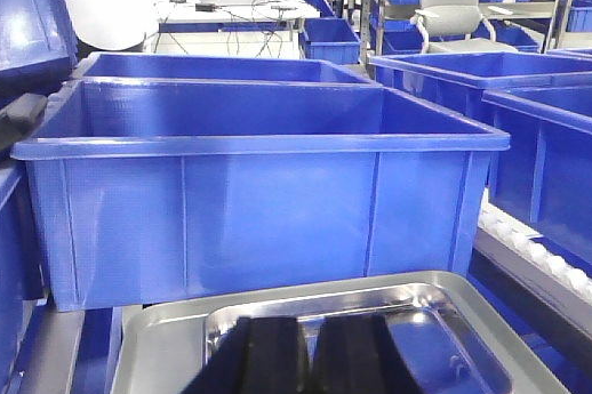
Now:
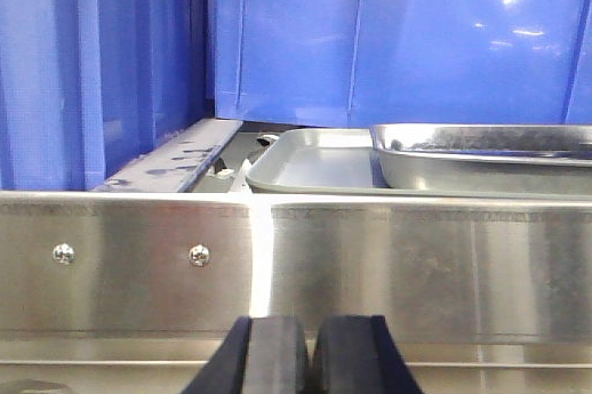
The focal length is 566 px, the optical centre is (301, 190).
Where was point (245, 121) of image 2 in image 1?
[87, 311]
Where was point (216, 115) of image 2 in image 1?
[57, 309]
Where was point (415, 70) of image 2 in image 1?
[241, 246]
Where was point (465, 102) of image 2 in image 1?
[286, 264]
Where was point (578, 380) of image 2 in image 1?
out of view
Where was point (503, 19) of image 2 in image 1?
[310, 199]
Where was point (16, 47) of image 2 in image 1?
out of view
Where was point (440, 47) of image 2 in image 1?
[261, 226]
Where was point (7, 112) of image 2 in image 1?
out of view
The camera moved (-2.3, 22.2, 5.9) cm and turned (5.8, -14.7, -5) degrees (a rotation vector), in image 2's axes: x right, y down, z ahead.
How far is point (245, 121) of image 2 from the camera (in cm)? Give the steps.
Same point in image 1: (87, 311)
Lens distortion: small
Corrected for the turn = (87, 311) rotated by (-5.8, 14.7, 5) degrees = (227, 351)
Disparity in y = 351 − 121 = 230 px
Pixels from centre = 351 − 190 = 161 px
Depth = (focal length × move down − pixels from centre × move ahead) / disparity = (566 × 22.2 − 161 × 5.9) / 230 = (12565.2 − 949.9) / 230 = 11615.3 / 230 = 50.5 cm
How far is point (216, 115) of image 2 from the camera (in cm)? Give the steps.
Same point in image 1: (57, 309)
Lens distortion: small
Corrected for the turn = (57, 309) rotated by (-5.8, 14.7, 5) degrees = (200, 344)
Disparity in y = 344 − 115 = 229 px
Pixels from centre = 344 − 190 = 154 px
Depth = (focal length × move down − pixels from centre × move ahead) / disparity = (566 × 22.2 − 154 × 5.9) / 229 = (12565.2 − 908.6) / 229 = 11656.6 / 229 = 50.9 cm
